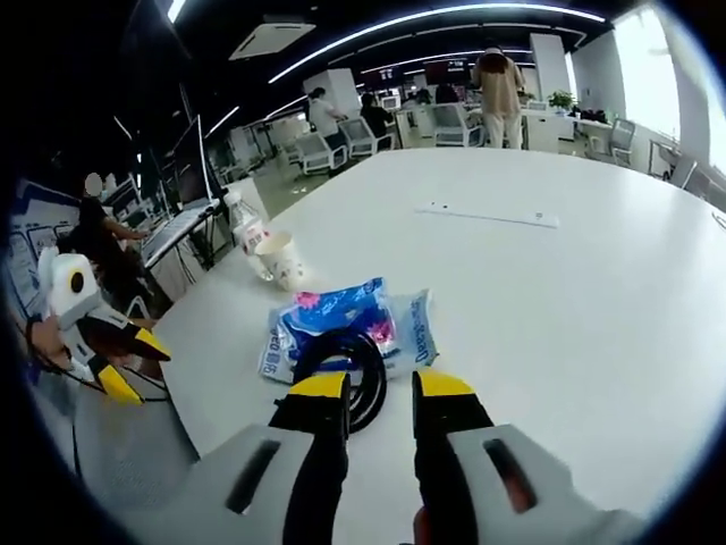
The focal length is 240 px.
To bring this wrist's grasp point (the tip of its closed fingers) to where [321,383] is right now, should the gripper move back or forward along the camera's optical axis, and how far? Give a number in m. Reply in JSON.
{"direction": "back", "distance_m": 0.040}

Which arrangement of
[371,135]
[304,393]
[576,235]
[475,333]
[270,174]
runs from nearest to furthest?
[304,393], [475,333], [576,235], [371,135], [270,174]

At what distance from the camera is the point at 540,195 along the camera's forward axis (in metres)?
0.424

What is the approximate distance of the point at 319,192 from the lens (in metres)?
0.770

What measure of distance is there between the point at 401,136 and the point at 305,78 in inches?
129.11

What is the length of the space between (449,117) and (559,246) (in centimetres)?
248.2

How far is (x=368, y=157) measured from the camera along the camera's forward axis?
2.731 meters

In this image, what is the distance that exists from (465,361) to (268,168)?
5.651 meters

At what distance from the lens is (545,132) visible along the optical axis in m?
1.915

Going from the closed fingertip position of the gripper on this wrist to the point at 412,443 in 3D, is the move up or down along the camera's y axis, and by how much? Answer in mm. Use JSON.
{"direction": "down", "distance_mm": 96}

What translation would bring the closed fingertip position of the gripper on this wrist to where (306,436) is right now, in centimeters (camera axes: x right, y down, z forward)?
(-3.0, -0.8, -7.6)

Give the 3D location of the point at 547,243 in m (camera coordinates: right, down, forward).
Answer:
(0.273, -0.034, 0.306)

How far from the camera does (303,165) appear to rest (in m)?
3.088

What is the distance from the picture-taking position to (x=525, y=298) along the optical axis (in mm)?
246

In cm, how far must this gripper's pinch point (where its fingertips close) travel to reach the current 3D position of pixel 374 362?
9.1

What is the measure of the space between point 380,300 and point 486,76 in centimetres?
260.8

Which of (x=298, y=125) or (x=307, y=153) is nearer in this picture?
(x=307, y=153)

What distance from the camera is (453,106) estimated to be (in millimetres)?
1983

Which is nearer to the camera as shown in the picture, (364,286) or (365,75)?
(364,286)

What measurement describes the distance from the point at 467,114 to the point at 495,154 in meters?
1.953

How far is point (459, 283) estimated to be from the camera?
0.297m

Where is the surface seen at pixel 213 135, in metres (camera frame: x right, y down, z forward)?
(-3.679, -2.965, 3.999)

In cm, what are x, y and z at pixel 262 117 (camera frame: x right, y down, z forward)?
(-268.9, -355.4, 453.5)

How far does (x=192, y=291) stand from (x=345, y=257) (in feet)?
1.372

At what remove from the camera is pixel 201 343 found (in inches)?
12.40

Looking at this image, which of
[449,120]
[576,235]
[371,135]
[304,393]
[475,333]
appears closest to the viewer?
[304,393]

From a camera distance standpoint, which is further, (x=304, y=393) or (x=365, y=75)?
(x=365, y=75)
